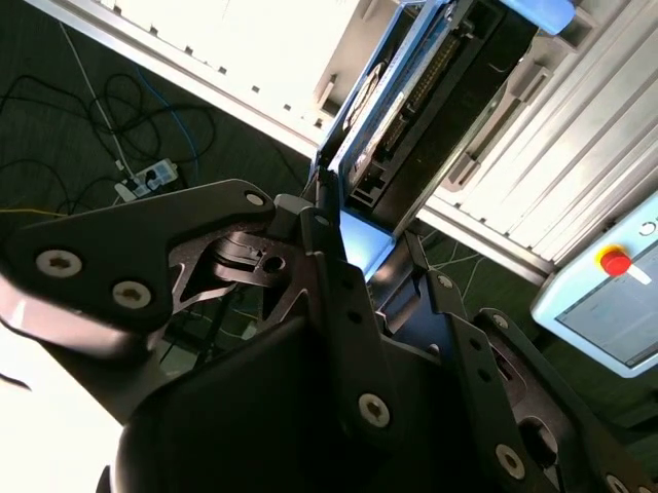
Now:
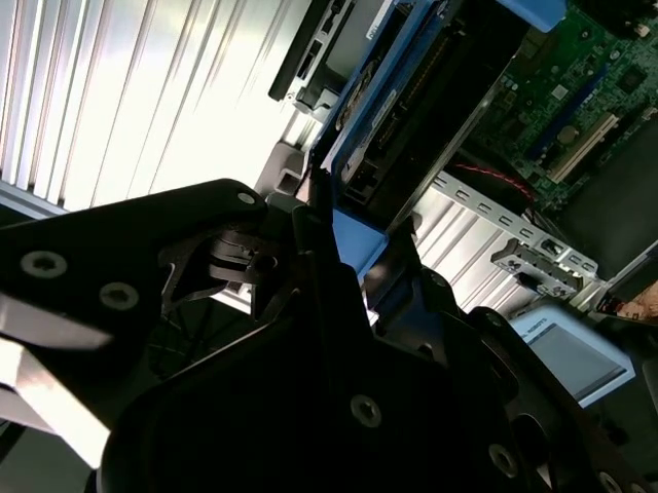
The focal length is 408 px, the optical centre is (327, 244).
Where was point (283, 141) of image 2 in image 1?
out of view
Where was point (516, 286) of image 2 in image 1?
out of view
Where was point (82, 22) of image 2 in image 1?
out of view
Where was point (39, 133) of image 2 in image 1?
out of view
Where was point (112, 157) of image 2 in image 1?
out of view
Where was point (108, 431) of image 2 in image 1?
on the gripper
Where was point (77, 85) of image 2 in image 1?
out of view
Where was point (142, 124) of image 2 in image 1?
out of view
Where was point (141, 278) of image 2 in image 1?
on the gripper
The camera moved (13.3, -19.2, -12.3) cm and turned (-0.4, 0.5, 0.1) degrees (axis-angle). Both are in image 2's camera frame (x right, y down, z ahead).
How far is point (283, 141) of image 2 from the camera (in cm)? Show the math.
Match in image 1: out of view, so can't triangulate
Depth by eye ≈ 47.6 cm
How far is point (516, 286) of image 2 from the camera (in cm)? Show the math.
Match in image 1: out of view, so can't triangulate
Depth by eye ≈ 57.1 cm
